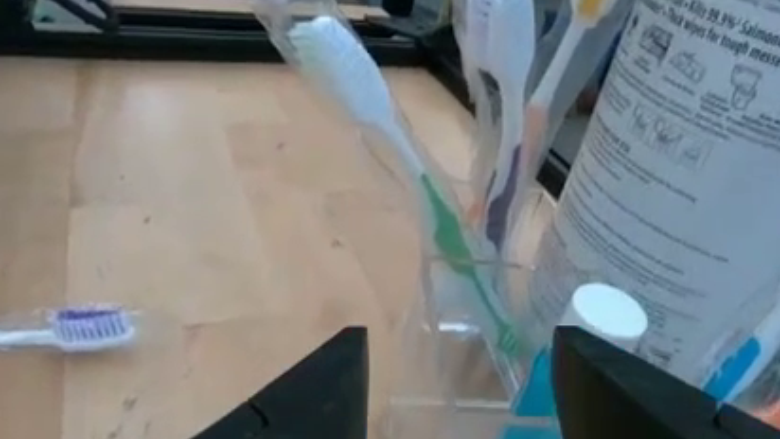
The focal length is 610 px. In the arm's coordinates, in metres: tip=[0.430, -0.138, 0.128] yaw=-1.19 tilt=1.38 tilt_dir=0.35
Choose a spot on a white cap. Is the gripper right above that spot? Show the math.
White cap: pixel (606, 311)
Where the gripper would land: below the image
Gap right in the image ≈ 0.052 m
Gap up in the image ≈ 0.055 m
Image right, in the arm's axes = (cos(yaw), sin(yaw)) = (cos(-1.19), sin(-1.19)) = (0.372, -0.928)
Image up, in the arm's axes = (-sin(yaw), cos(yaw)) = (0.928, 0.372)
Move = gap right × image right + gap up × image up = 0.052 × (0.372, -0.928) + 0.055 × (0.928, 0.372) = (0.070, -0.028) m
Goal = tip + move = (0.430, -0.138) + (0.070, -0.028) = (0.500, -0.166) m
Length of the move = √(0.070² + (-0.028)²) = 0.075 m
Lined up (within 0.02 m)? 0.075 ≥ 0.02, so no
